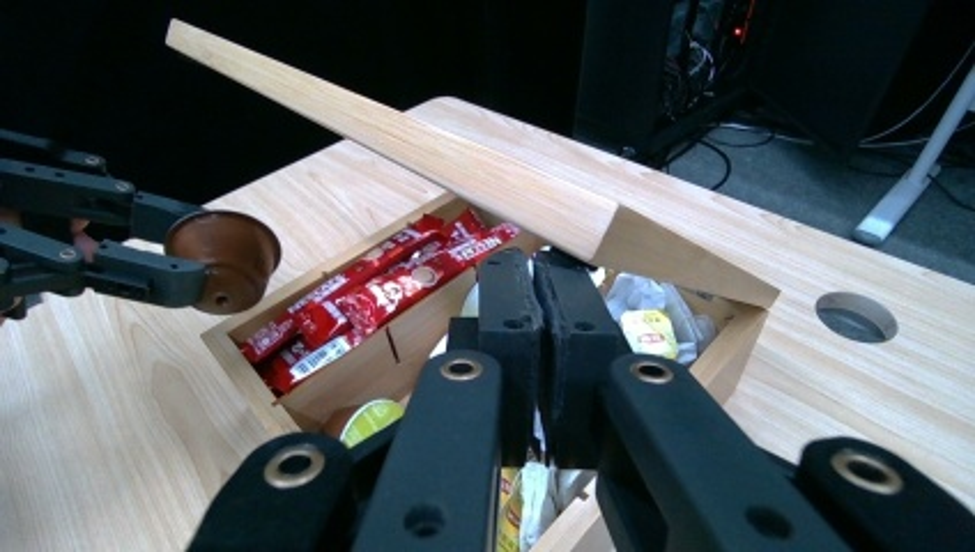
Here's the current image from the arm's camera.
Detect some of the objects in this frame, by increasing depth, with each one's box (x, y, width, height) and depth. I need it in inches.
red snack packet: [262, 331, 101, 65], 10.6 in
red snack packet: [294, 299, 56, 48], 11.2 in
yellow snack packet: [621, 310, 57, 49], 11.2 in
red snack packet: [336, 223, 181, 113], 11.4 in
wooden box: [202, 195, 564, 237], 11.8 in
red snack packet: [239, 214, 205, 149], 13.1 in

